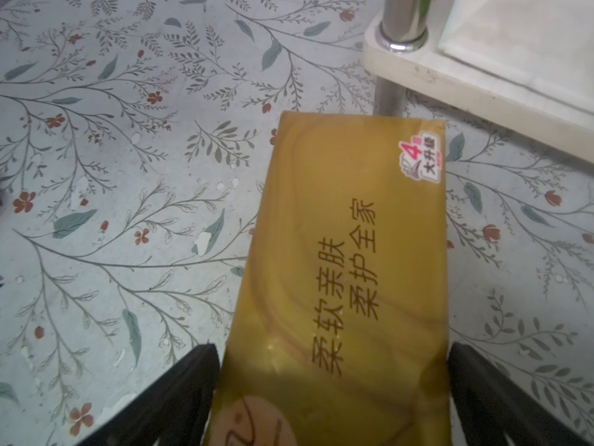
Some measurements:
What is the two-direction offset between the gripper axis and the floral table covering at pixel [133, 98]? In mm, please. 189 left; 78 up
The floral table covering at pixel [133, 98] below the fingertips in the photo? no
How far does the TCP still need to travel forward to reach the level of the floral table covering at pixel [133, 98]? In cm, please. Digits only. 19.2
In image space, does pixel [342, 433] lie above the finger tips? no
